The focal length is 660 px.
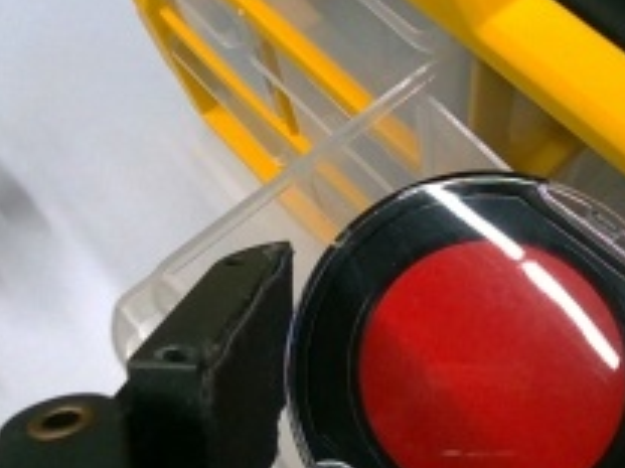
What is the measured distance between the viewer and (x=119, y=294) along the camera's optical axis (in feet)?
1.511

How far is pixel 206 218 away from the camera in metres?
0.473

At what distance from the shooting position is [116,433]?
0.213 feet

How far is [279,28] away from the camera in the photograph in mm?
250

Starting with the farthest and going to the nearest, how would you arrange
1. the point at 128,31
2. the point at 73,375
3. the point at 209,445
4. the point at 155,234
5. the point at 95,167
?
the point at 128,31, the point at 95,167, the point at 155,234, the point at 73,375, the point at 209,445

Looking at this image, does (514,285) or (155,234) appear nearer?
(514,285)

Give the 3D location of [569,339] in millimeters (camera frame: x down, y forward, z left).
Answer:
(13, 76, -31)

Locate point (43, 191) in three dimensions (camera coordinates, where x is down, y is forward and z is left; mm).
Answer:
(-30, 506, 188)

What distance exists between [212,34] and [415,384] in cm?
28.6

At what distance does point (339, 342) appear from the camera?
8.2 centimetres

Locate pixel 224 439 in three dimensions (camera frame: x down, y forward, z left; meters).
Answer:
(0.022, 0.071, 0.009)

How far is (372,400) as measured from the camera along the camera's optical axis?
0.260ft

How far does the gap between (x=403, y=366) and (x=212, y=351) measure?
24mm

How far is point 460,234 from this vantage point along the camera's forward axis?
0.083 metres

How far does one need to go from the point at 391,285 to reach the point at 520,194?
21mm

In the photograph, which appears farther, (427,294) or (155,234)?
(155,234)

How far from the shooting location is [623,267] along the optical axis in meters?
0.077

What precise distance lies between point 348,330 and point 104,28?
1.766ft

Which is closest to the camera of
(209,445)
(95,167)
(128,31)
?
(209,445)

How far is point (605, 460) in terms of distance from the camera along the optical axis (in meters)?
0.072

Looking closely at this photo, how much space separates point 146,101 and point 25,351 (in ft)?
0.651
